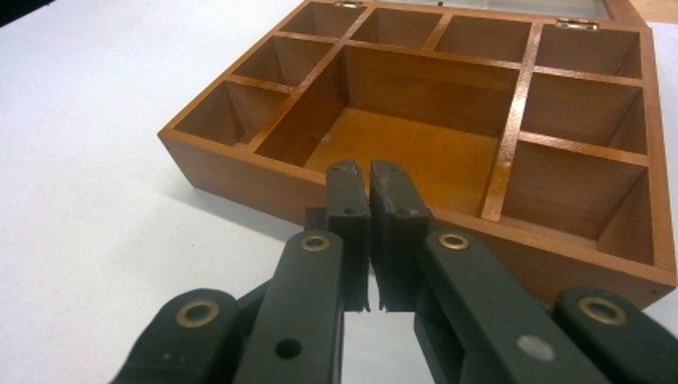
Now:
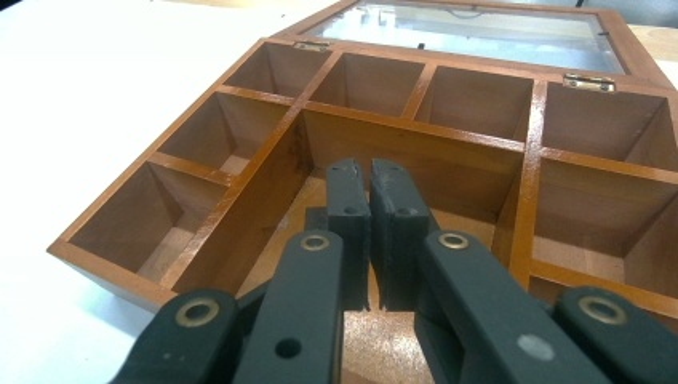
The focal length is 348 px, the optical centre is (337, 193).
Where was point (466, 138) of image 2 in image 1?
[474, 61]
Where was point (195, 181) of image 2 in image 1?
[262, 94]
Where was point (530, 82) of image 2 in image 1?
[529, 25]
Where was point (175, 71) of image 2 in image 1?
[225, 36]
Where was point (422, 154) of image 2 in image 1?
[440, 78]
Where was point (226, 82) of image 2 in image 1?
[281, 29]
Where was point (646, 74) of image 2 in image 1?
[627, 19]
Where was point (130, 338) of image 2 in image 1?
[209, 215]
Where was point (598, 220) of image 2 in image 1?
[580, 127]
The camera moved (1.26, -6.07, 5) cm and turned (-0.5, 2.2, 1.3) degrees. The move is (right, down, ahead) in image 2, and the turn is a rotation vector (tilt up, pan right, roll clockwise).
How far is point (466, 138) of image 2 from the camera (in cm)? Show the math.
In image 1: (474, 61)
Lens distortion: small
Without the rotation = (474, 61) rotated by (0.5, -2.2, -1.3) degrees = (456, 57)
Parallax in y = 57 - 138 = -81 px
Pixels from centre = 57 - 193 = -136 px
Depth = (focal length × move down - pixels from centre × move ahead) / parallax = (348 × (-6.07) - (-136) × 5) / (-81) = (-2112.36 - (-680)) / (-81) = -1432.36 / (-81) = 17.7 cm
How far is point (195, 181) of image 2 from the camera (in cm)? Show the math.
In image 1: (262, 94)
Lens distortion: small
Without the rotation = (262, 94) rotated by (0.5, -2.2, -1.3) degrees = (245, 92)
Parallax in y = 92 - 181 = -89 px
Pixels from centre = 92 - 193 = -101 px
Depth = (focal length × move down - pixels from centre × move ahead) / parallax = (348 × (-6.07) - (-101) × 5) / (-89) = (-2112.36 - (-505)) / (-89) = -1607.36 / (-89) = 18.1 cm
